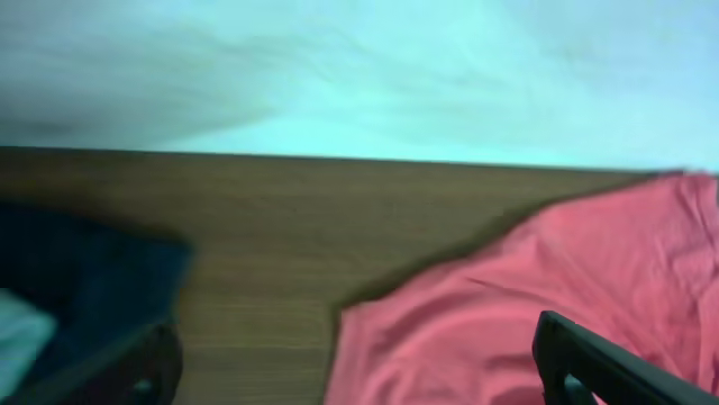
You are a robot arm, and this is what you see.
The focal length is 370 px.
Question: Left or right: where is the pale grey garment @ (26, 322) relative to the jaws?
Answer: Left.

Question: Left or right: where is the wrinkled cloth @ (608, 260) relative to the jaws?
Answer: Right.

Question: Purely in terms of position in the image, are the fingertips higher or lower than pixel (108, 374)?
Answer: Higher.

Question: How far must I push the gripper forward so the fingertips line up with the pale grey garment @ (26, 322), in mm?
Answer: About 82 mm.

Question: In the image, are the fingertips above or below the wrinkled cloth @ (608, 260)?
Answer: Below.

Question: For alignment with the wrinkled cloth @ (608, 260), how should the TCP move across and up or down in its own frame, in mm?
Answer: 217 mm right and 112 mm down.

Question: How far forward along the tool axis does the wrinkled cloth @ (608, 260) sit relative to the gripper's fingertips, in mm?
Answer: About 193 mm.

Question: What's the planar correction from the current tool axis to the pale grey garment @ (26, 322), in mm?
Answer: 188 mm left and 77 mm down.

